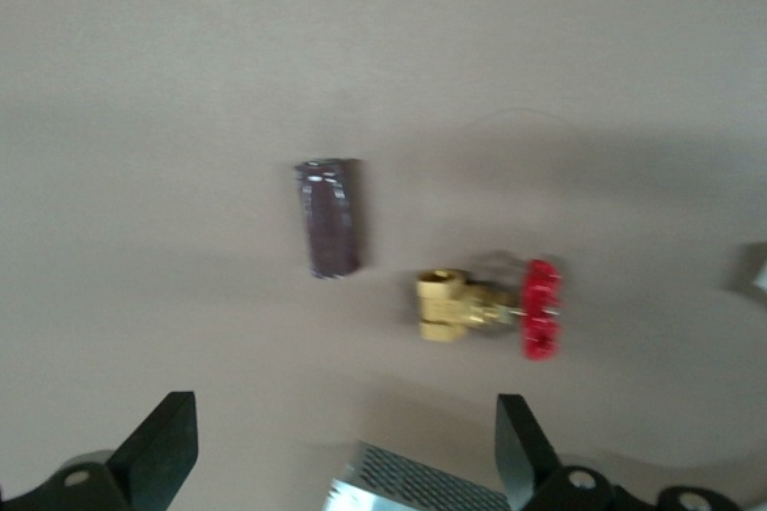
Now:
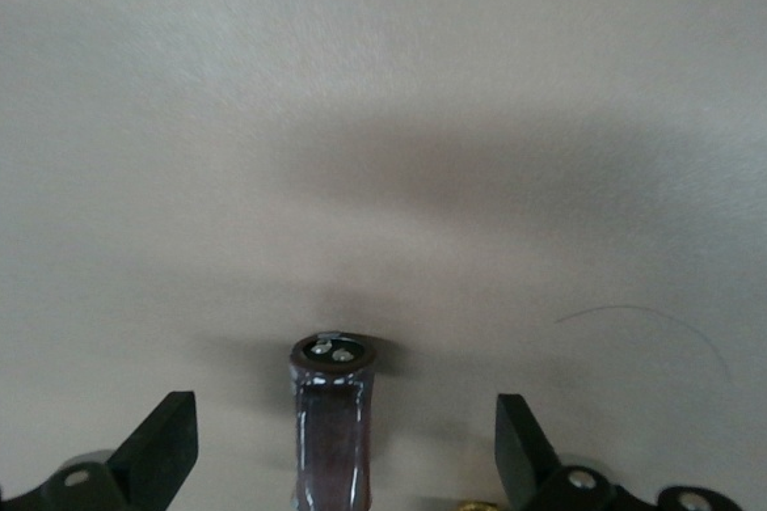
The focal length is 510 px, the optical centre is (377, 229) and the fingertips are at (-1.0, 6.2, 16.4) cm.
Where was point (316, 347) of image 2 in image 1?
[309, 163]
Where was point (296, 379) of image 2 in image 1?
[299, 177]
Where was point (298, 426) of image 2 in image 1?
[304, 208]
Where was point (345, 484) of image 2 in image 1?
[340, 243]
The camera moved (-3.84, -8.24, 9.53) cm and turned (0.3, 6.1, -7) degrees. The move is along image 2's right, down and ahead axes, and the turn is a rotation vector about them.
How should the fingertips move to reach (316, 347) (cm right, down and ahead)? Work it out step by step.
In image 1: (309, 163)
Lens distortion: small
Corrected for the turn = (309, 163) rotated by (-0.3, -6.1, 7) degrees = (262, 153)
Disparity in y = 153 − 347 = -194 px
Pixels from centre = 153 − 229 = -76 px
Depth = (focal length × move down − pixels from centre × move ahead) ÷ disparity = (510 × (-8.24) − (-76) × 9.53) ÷ (-194) = (-4202.4 − (-724.28)) ÷ (-194) = -3478.12 ÷ (-194) = 17.9 cm
Right of the camera = (x − centre x) × depth ÷ focal length = (316 − 377) × 17.9 ÷ 510 = -2.1 cm
Down from the camera = (y − centre y) × depth ÷ focal length = (347 − 229) × 17.9 ÷ 510 = 4.1 cm
Offset = (right, down, depth) − fingertips = (-2.1, 4.1, 17.9) − (-1.0, 6.2, 16.4) = (-1.1, -2.1, 1.5) cm
Is that point where the fingertips would close? no
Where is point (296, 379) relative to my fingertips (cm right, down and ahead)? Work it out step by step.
In image 1: (299, 177)
Lens distortion: small
Corrected for the turn = (299, 177) rotated by (-0.3, -6.1, 7) degrees = (249, 166)
Disparity in y = 166 − 379 = -213 px
Pixels from centre = 166 − 229 = -63 px
Depth = (focal length × move down − pixels from centre × move ahead) ÷ disparity = (510 × (-8.24) − (-63) × 9.53) ÷ (-213) = (-4202.4 − (-600.39)) ÷ (-213) = -3602.01 ÷ (-213) = 16.9 cm
Right of the camera = (x − centre x) × depth ÷ focal length = (296 − 377) × 16.9 ÷ 510 = -2.7 cm
Down from the camera = (y − centre y) × depth ÷ focal length = (379 − 229) × 16.9 ÷ 510 = 5.0 cm
Offset = (right, down, depth) − fingertips = (-2.7, 5.0, 16.9) − (-1.0, 6.2, 16.4) = (-1.7, -1.2, 0.5) cm
Is that point where the fingertips would close? maybe
